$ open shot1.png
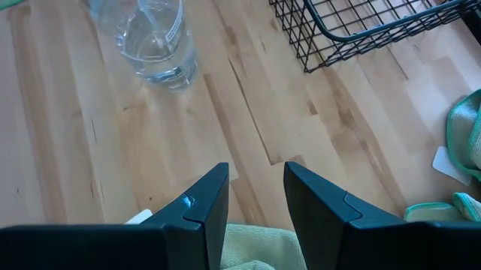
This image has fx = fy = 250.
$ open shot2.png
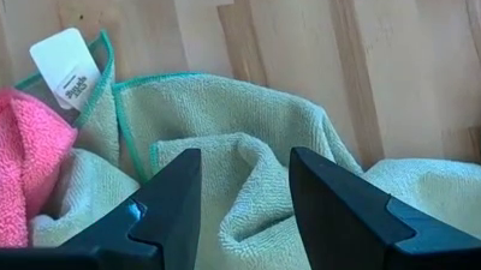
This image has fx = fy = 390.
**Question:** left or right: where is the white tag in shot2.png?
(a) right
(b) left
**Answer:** (b) left

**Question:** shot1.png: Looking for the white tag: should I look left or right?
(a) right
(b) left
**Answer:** (a) right

